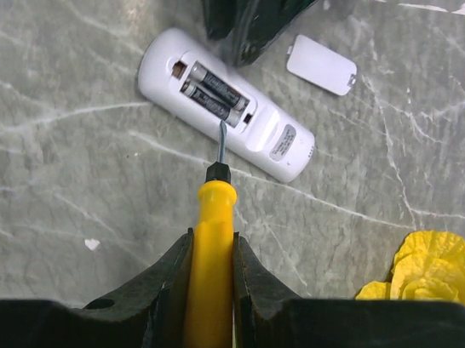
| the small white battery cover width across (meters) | 0.028 |
